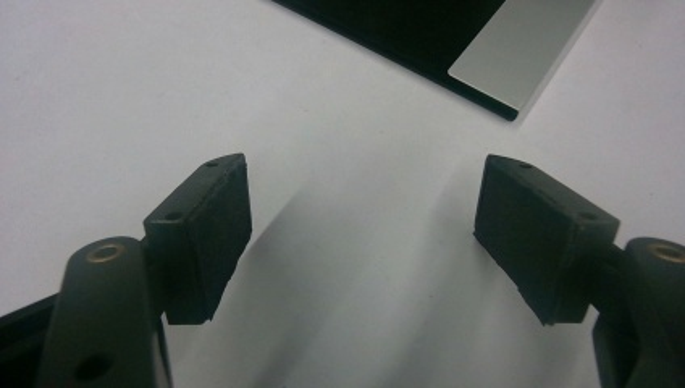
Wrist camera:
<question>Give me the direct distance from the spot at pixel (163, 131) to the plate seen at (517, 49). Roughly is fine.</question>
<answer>14 cm</answer>
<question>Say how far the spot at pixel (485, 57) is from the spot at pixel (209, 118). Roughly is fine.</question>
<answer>11 cm</answer>
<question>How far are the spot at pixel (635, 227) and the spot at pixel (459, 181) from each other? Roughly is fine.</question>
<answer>5 cm</answer>
